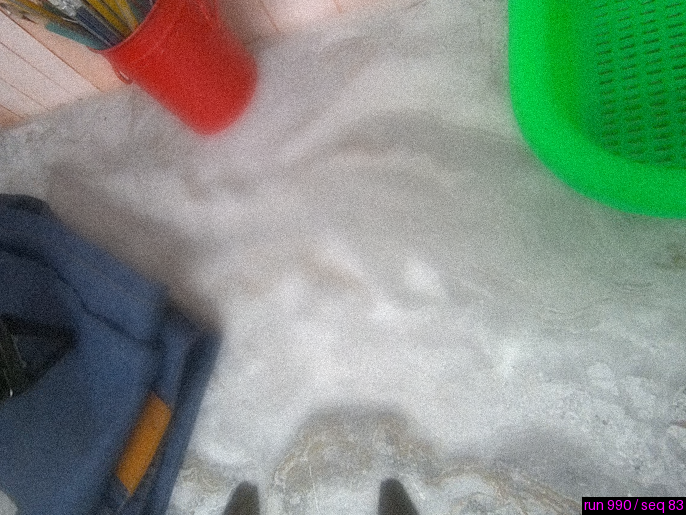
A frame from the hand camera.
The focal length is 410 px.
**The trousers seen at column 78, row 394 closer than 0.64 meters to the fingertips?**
yep

